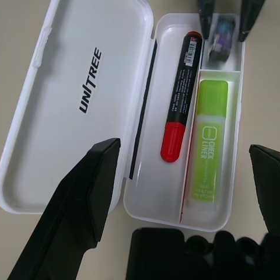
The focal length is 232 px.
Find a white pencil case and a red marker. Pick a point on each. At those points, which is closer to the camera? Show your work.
White pencil case: at (70, 116), depth ≈ 16.4 cm
Red marker: at (178, 99), depth ≈ 20.2 cm
Depths: 16.4 < 20.2
Answer: white pencil case
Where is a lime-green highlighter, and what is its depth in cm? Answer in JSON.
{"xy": [209, 140], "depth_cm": 19.1}
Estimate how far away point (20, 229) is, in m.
0.21
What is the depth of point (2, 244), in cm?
20.8
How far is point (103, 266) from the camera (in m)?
0.19
